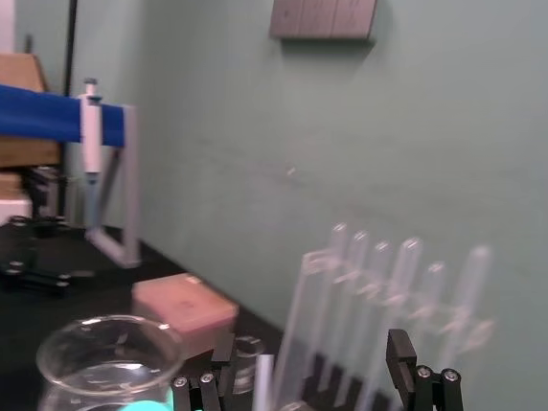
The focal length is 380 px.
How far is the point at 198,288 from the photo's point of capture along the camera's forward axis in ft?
1.730

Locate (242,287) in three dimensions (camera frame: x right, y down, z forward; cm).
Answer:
(-8.3, 22.1, 101.0)

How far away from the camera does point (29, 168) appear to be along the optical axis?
66.26 inches

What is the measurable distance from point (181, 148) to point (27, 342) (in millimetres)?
800

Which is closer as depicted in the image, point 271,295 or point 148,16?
point 271,295

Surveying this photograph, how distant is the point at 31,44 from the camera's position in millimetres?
2033

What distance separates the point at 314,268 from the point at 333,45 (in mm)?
606

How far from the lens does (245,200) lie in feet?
3.241

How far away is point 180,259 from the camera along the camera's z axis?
119.3 centimetres

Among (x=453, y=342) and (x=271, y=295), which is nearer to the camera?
(x=453, y=342)

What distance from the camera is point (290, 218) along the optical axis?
891mm

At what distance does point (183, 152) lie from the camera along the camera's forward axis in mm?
1158

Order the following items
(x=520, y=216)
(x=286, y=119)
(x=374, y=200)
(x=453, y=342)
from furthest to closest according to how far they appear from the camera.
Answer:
(x=286, y=119) > (x=374, y=200) > (x=520, y=216) > (x=453, y=342)

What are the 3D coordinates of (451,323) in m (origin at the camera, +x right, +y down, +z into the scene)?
(0.131, 0.087, 0.271)

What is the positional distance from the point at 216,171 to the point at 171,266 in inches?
16.31

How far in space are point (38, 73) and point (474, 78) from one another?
1.639 m

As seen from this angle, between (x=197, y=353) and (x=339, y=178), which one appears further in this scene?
(x=339, y=178)

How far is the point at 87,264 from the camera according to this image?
657 mm

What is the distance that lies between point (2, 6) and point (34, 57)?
2.921 ft

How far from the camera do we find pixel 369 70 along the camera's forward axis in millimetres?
744

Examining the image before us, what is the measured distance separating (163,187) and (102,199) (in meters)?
0.500

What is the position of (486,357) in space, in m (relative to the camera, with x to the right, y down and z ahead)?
(0.360, 0.259, 0.616)

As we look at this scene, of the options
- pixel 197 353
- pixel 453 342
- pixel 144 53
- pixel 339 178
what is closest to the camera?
pixel 453 342
